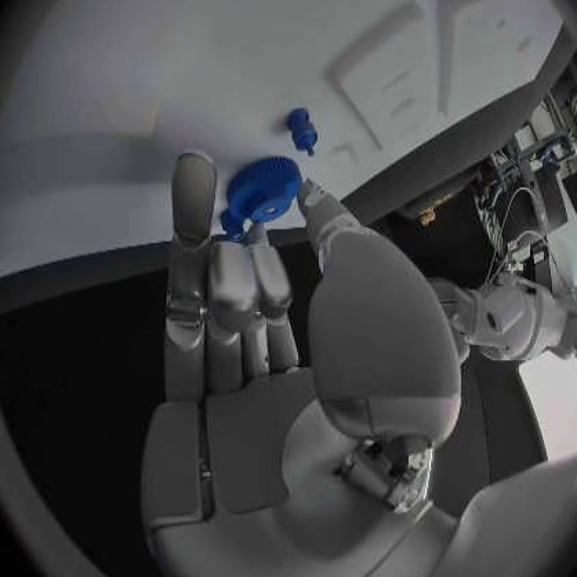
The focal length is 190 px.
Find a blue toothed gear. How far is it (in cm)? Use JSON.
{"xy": [264, 191], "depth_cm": 12.2}
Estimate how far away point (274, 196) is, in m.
0.125
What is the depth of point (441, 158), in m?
0.254
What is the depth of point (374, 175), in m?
0.235
